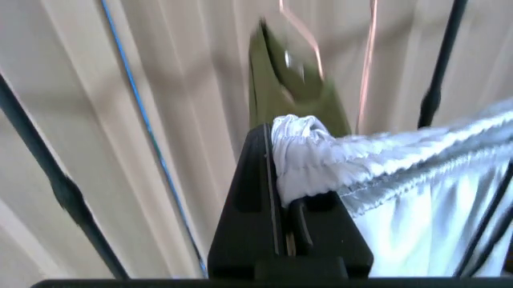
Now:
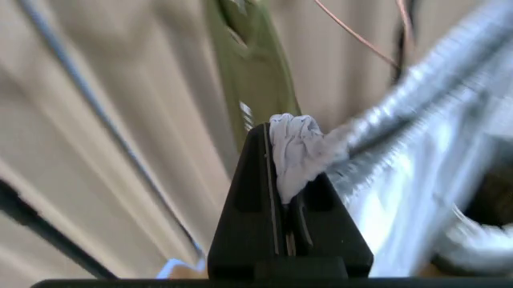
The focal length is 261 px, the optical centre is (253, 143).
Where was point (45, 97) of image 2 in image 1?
[107, 117]
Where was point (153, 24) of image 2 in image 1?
[211, 71]
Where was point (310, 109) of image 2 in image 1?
hidden
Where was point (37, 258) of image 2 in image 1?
[58, 259]
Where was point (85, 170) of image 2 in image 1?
[121, 184]
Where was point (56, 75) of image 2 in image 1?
[123, 101]
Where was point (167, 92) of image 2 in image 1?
[209, 127]
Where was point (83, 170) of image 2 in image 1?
[119, 184]
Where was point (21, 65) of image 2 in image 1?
[98, 89]
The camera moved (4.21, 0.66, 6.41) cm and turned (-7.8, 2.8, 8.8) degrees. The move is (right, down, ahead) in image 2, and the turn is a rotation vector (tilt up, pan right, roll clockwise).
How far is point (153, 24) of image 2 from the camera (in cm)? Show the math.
Same point in image 1: (211, 71)
Lens distortion: small
With the camera's turn undone = (211, 71) rotated by (7.8, -2.8, -8.8) degrees = (182, 39)
Shift in x = 182 − 153 = 29 px
Pixels from centre = 182 − 253 = -71 px
Depth = (focal length × move right − pixels from centre × move ahead) / shift = (261 × 4.21 − (-71) × 6.41) / 29 = (1098.81 − (-455.11)) / 29 = 1553.92 / 29 = 53.6 cm
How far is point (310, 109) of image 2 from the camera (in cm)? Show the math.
Same point in image 1: hidden, so can't triangulate
Depth by eye ≈ 87.2 cm
